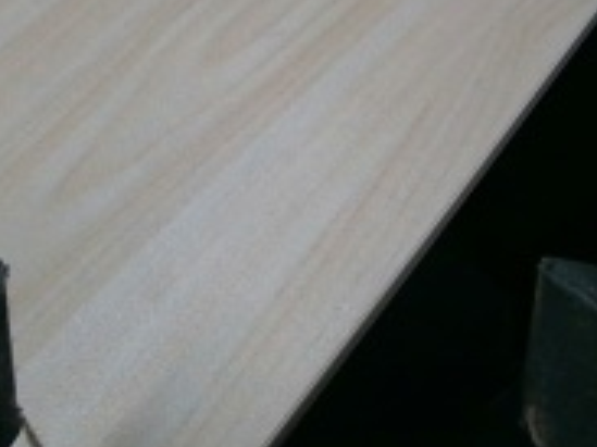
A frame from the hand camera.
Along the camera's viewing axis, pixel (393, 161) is 16.0 cm out.
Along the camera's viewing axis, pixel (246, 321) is 13.8 cm out.
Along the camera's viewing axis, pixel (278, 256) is 14.6 cm out.
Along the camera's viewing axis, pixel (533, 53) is 17.9 cm out.
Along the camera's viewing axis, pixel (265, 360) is 13.4 cm out.
